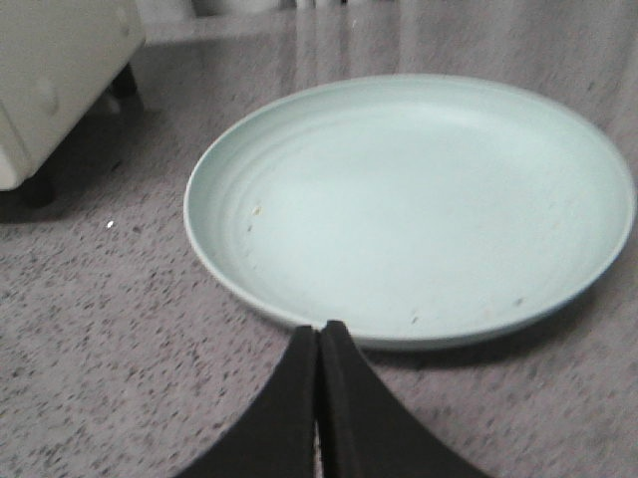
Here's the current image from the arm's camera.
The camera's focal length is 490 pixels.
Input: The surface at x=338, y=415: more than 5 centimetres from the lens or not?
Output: Yes
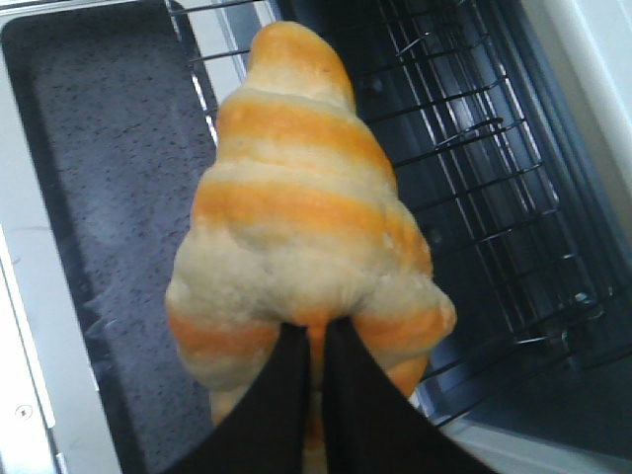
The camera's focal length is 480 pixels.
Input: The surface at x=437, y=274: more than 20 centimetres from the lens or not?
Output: Yes
